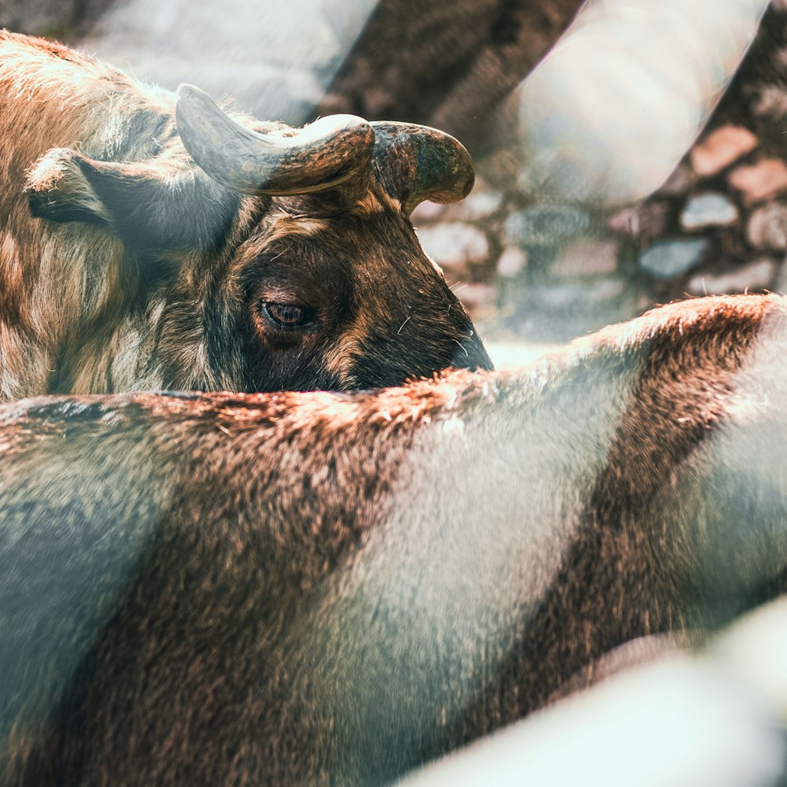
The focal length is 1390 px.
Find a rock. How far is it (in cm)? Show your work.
Position in the image: (734, 279)
Opposite edges: (686, 289), (775, 271)
Size in the image = √((775 - 686)² + (289 - 271)²) = 91 px
Physical size ≈ 13.0 cm
Depth = focal length · physical size / size in the image = 1390 · 13.0 / 91 = 198.6 cm
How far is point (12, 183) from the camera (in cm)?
133.3
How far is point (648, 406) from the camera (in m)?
0.672
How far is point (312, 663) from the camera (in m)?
0.651
